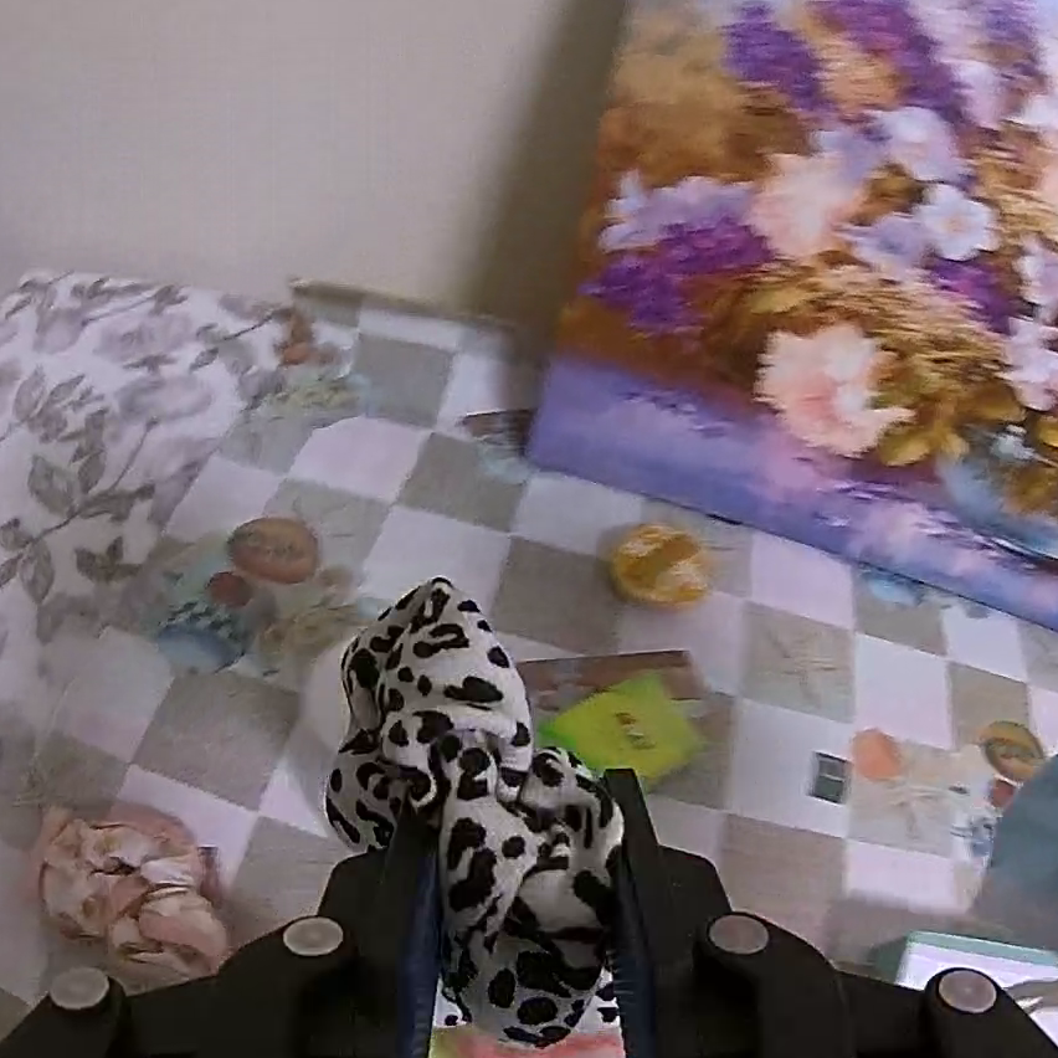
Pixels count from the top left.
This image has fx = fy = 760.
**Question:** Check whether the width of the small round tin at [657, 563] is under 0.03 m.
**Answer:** Nope

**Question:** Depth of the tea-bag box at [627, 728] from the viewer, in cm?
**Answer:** 32.5 cm

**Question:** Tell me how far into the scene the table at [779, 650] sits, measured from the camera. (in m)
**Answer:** 0.386 m

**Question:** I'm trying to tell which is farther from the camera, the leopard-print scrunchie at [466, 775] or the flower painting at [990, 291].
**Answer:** The flower painting

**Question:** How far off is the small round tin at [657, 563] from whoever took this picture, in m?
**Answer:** 0.387 m

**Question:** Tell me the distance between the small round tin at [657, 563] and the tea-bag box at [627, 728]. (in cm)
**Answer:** 10.0 cm

